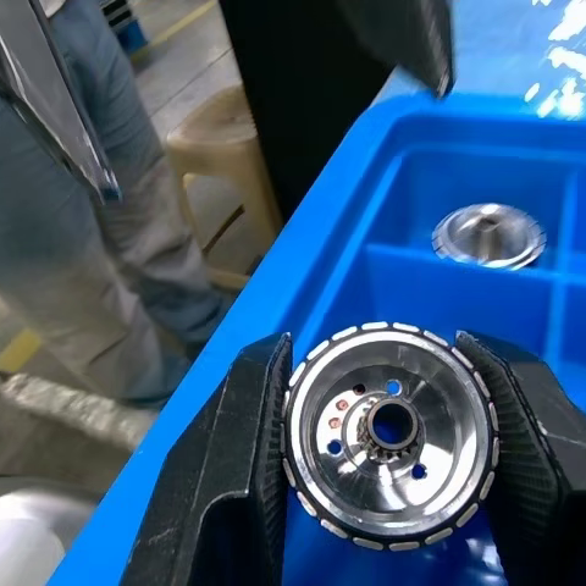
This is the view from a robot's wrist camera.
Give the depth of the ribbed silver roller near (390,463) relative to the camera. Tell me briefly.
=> Looking through the camera, the ribbed silver roller near (390,463) is about 78mm away.
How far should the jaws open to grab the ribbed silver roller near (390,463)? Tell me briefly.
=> The span of the ribbed silver roller near (390,463) from edge to edge is 33mm.
